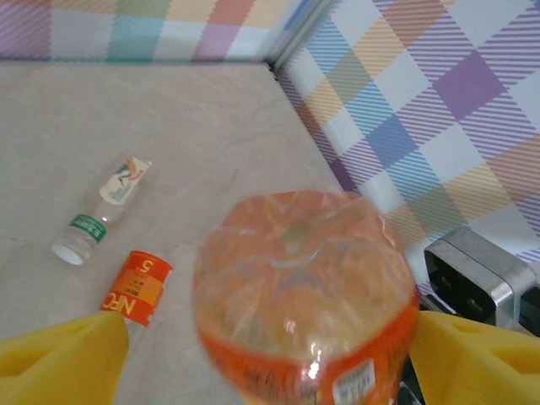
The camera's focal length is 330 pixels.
Determine if the end effector, advanced 60 centimeters along its pointing direction, would still be short of the white-labelled bottle at 110,198. (Y/N) Answer: N
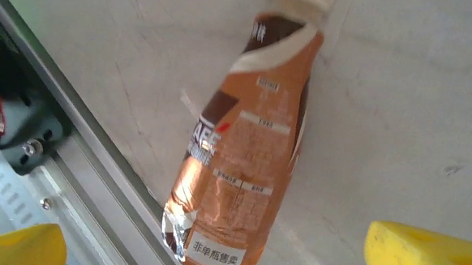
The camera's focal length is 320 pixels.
Determine if the end effector, advanced 9 centimeters along its pointing direction, would still be short of the orange bottle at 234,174. (Y/N) Answer: N
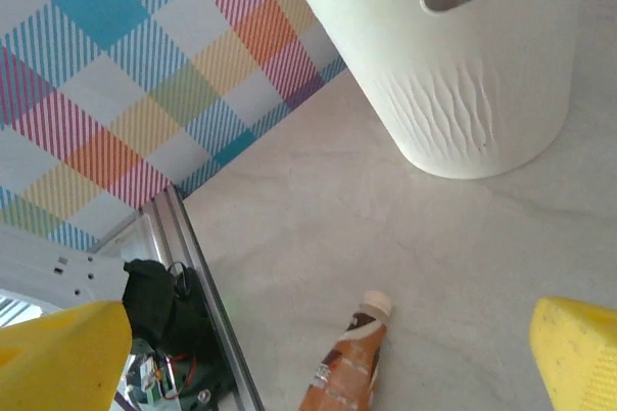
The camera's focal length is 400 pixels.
Determine if the end effector, advanced 10 centimeters along its pointing direction, would still be short of the orange bottle at 343,384. (Y/N) Answer: Y
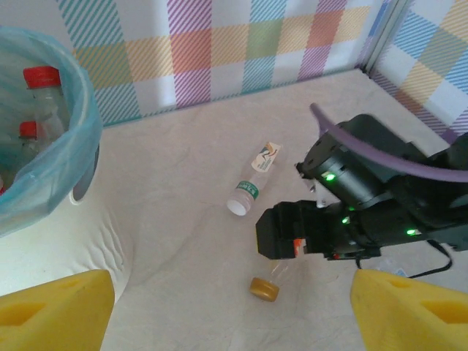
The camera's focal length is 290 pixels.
Determine if the end effector, advanced 20 centimeters along its pointing direction, would still be short of the white-labelled bottle at 264,164. (Y/N) Answer: Y
